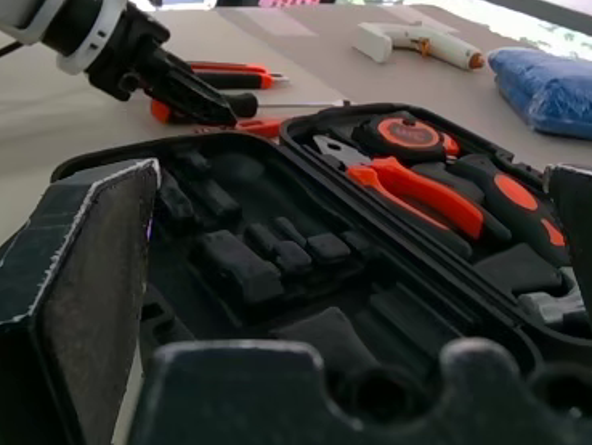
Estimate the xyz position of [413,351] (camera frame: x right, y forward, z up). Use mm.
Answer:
(52, 285, -56)

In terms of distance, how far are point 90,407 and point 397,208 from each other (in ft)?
0.969

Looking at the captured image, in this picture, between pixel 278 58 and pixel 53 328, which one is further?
pixel 278 58

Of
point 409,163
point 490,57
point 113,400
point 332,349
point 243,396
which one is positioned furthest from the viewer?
point 490,57

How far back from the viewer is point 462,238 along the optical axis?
35.8 cm

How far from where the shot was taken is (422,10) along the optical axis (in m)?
0.917

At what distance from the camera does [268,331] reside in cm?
28.5

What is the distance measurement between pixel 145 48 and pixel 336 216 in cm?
17.9

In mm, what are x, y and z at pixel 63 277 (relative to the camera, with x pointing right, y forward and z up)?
(-23, 64, -5)

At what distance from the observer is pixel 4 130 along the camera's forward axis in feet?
1.385

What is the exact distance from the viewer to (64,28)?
394mm

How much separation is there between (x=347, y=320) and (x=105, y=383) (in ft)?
0.672

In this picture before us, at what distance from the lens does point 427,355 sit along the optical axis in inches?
11.09

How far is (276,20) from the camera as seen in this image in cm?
77.4

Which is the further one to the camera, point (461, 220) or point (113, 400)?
point (461, 220)

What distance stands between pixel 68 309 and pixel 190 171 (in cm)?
31.7

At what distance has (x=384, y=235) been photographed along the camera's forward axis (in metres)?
0.335

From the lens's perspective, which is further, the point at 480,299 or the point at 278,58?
the point at 278,58

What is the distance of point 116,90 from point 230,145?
9.5 cm

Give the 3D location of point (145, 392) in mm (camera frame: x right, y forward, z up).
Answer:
(-12, 53, -13)

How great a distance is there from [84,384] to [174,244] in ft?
0.876

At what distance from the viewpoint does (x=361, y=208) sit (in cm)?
35.4

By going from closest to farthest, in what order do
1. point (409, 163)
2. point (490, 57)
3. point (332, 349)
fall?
point (332, 349) → point (409, 163) → point (490, 57)
